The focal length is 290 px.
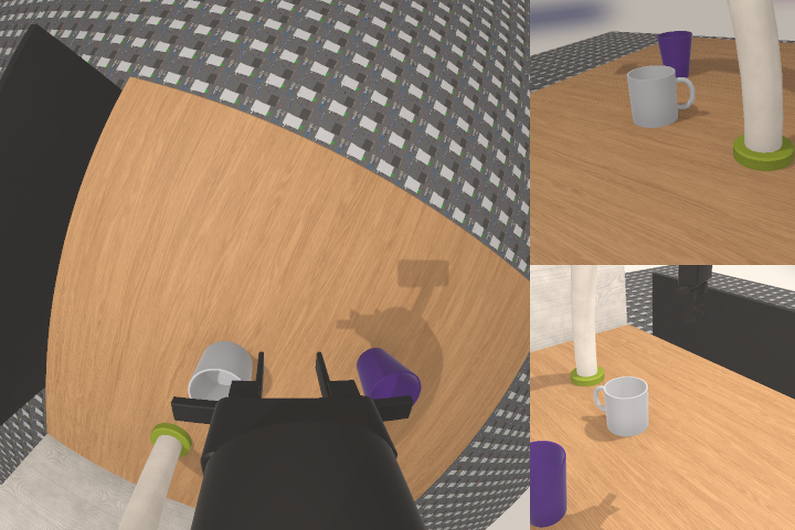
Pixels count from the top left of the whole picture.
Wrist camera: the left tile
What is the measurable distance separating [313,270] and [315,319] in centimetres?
8.5

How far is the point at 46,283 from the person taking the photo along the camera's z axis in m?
0.59

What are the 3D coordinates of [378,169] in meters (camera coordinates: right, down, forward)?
(0.556, -0.469, 1.274)

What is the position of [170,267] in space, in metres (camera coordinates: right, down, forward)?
(-0.156, 0.005, 0.457)

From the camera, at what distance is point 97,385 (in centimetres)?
50.3

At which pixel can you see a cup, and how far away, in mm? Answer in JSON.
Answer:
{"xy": [382, 367], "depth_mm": 392}

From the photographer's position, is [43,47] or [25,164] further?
[25,164]

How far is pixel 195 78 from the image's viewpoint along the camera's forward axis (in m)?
1.21

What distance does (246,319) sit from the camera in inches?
18.44

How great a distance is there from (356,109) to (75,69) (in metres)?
1.24

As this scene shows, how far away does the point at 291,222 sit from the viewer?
17.36 inches

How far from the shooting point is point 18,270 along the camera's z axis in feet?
1.54

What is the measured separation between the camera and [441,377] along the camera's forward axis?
1.589ft

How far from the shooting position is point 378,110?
1.22 metres

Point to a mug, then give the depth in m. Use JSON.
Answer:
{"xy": [220, 381], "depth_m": 0.485}

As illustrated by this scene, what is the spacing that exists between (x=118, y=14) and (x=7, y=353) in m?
1.89

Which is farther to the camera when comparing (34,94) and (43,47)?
(34,94)

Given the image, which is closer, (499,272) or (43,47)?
(43,47)

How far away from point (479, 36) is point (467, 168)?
103.4cm
